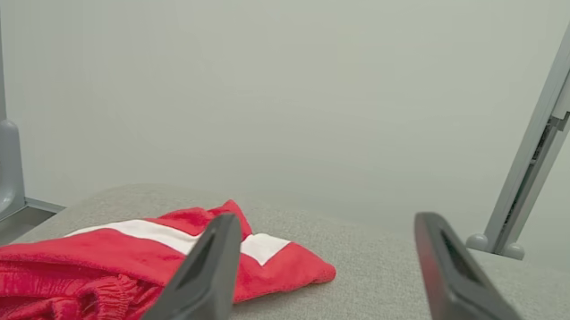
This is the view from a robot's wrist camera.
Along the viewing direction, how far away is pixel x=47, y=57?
33.9 in.
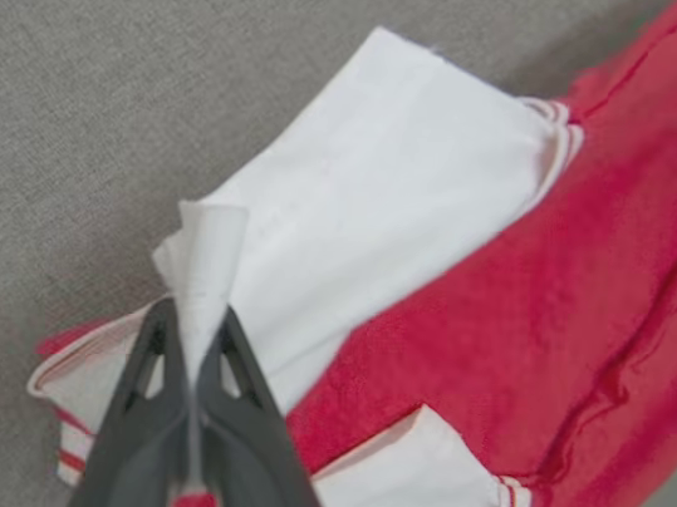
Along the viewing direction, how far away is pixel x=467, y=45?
12.1 in.
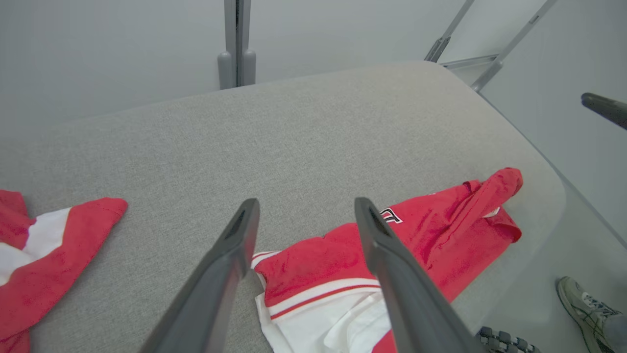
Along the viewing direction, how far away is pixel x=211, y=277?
2.6 in.
